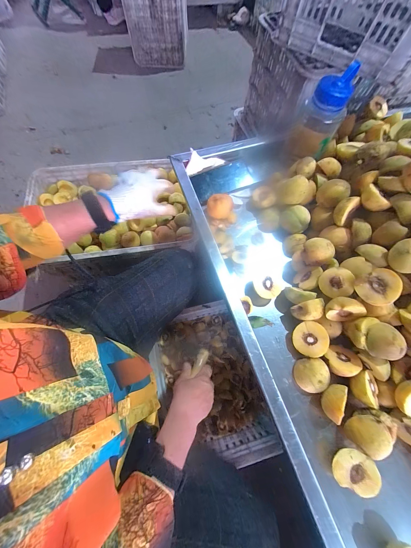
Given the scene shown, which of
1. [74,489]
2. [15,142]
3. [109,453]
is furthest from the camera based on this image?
[15,142]

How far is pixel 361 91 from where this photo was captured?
586 mm

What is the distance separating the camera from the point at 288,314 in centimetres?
42.4

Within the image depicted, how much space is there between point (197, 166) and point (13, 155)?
1.272m

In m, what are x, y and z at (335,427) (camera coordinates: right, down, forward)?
(0.227, 0.270, 0.357)

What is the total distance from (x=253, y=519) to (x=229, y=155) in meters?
0.711

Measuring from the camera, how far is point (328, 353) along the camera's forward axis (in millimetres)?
375

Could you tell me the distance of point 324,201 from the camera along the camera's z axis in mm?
443

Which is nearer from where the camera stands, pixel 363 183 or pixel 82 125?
pixel 363 183

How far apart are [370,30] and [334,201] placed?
37.8cm

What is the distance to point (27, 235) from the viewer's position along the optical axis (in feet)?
0.932

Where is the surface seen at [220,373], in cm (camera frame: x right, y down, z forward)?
(4.4, 28.1, 57.5)

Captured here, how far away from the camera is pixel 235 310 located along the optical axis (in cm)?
37.7

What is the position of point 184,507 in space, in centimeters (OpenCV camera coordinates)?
(-3.1, 34.8, 30.4)

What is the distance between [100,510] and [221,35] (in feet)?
9.623

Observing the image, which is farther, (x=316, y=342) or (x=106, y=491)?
(x=316, y=342)

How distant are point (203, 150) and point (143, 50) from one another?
1801mm

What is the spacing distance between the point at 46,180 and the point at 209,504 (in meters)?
0.986

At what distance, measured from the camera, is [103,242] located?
2.004ft

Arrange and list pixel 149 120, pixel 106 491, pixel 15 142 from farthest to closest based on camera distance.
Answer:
pixel 149 120 → pixel 15 142 → pixel 106 491

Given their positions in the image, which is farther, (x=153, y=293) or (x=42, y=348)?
(x=153, y=293)

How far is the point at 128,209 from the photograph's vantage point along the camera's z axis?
33.5 cm

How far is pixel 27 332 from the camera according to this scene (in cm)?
19.1
